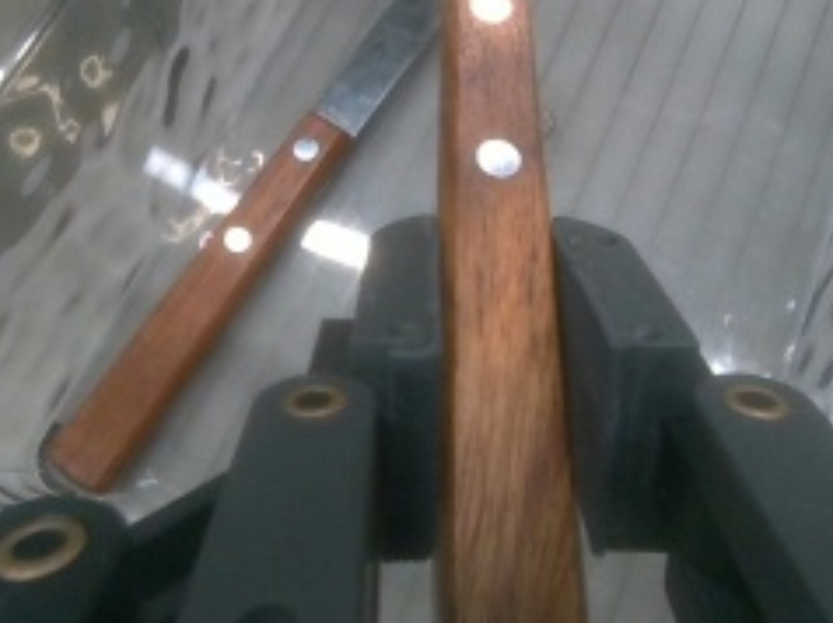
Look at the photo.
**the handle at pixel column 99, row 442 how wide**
I'd say 0.014 metres.

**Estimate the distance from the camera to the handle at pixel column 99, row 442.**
Roughly 0.164 metres from the viewpoint.

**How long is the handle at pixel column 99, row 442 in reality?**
It comes to about 0.098 metres.

